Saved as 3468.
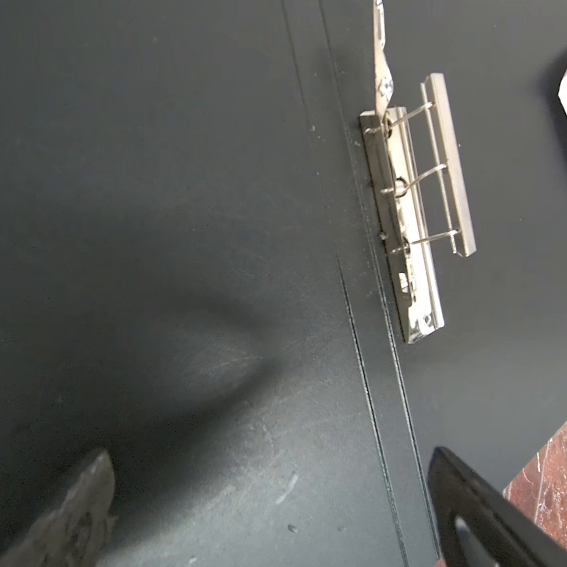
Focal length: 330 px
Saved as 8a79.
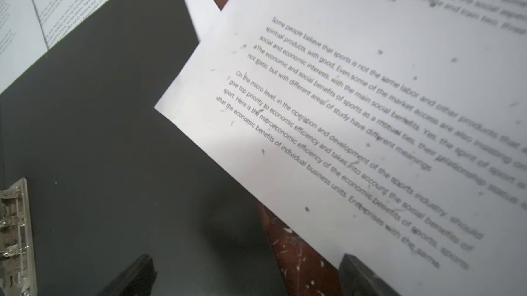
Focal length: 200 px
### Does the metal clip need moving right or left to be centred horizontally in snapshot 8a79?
Right.

